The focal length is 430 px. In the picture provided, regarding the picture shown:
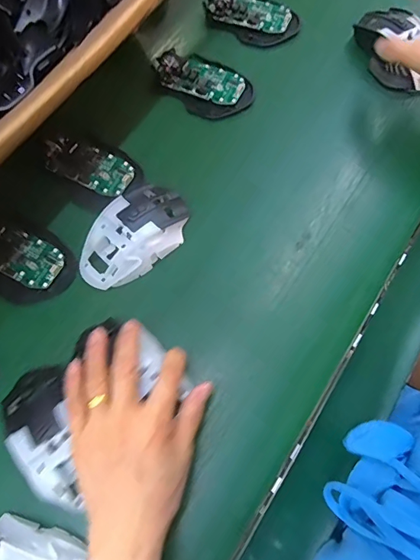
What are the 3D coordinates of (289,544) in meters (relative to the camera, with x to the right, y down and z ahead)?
(0.060, 0.198, 0.325)

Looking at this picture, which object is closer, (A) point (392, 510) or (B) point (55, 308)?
(A) point (392, 510)

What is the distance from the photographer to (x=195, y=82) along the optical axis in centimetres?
48.1

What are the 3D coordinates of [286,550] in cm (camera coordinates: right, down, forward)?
(5.7, 20.2, 32.3)

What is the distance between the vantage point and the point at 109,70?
480 millimetres

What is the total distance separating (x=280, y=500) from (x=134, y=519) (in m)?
0.120

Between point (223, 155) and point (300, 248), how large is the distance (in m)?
0.137

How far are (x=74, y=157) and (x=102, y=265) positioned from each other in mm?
132

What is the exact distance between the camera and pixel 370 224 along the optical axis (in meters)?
0.441

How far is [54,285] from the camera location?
0.406 meters

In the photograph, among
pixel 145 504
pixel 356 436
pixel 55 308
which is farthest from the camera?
pixel 55 308

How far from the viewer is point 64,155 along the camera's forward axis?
0.448m

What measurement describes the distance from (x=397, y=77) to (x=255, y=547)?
0.478 metres

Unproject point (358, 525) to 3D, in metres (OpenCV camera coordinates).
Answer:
(0.091, 0.150, 0.265)

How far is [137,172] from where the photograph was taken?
44.8 centimetres

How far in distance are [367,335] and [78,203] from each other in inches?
12.00

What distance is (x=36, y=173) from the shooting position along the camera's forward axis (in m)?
0.446

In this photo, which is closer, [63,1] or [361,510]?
[361,510]

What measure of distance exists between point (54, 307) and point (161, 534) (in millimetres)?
213

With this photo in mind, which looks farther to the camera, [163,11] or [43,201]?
[163,11]

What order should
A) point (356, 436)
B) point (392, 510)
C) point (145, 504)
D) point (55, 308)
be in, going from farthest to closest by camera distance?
point (55, 308) → point (356, 436) → point (145, 504) → point (392, 510)

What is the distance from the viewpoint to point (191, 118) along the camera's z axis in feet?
1.555

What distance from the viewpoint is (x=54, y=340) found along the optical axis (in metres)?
0.381
